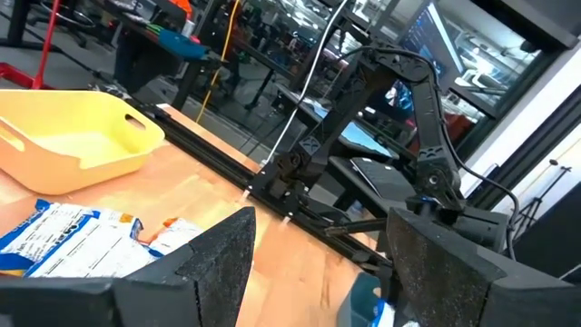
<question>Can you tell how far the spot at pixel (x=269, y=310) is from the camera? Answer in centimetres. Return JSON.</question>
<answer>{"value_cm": 42.8}</answer>
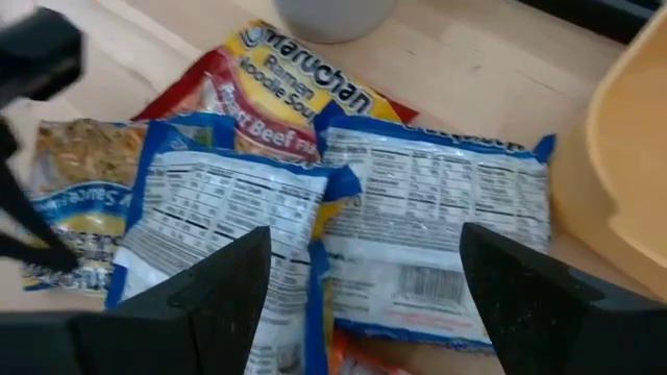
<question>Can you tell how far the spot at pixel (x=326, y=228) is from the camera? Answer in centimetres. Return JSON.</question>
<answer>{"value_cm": 17.1}</answer>
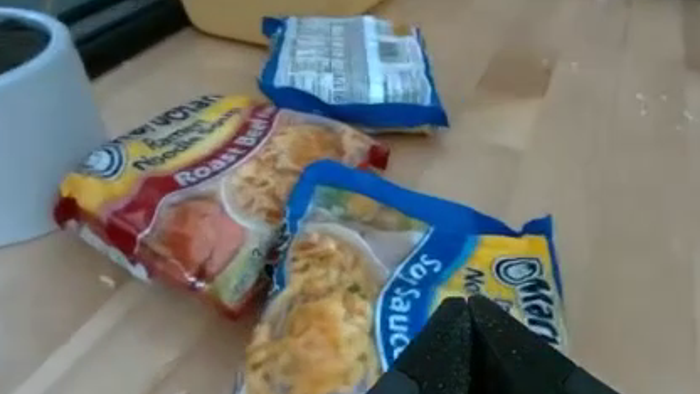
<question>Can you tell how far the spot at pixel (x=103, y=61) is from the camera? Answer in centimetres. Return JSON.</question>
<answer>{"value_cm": 39.7}</answer>
